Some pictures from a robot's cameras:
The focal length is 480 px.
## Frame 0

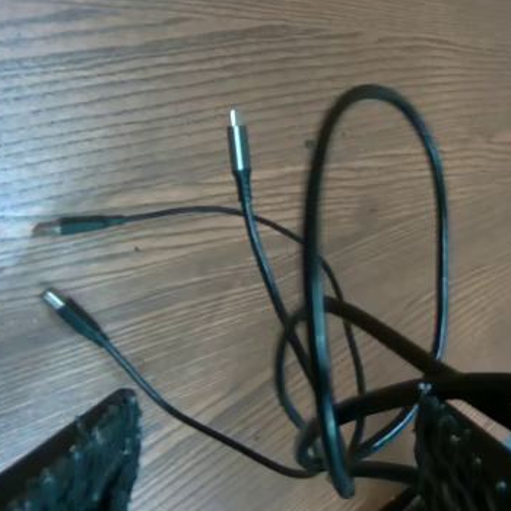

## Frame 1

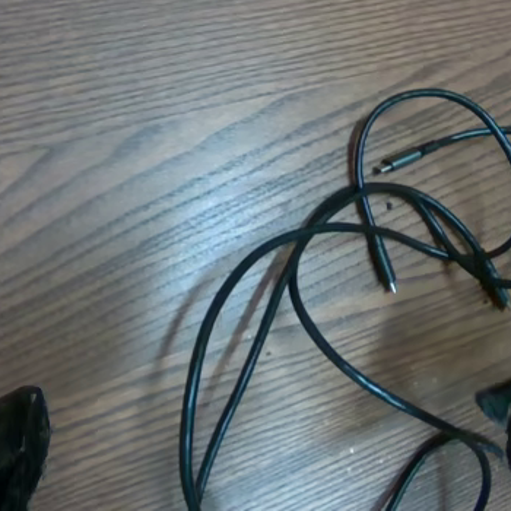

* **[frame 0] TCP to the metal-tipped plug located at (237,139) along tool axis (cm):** 30.6
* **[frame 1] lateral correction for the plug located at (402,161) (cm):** 7.1 right
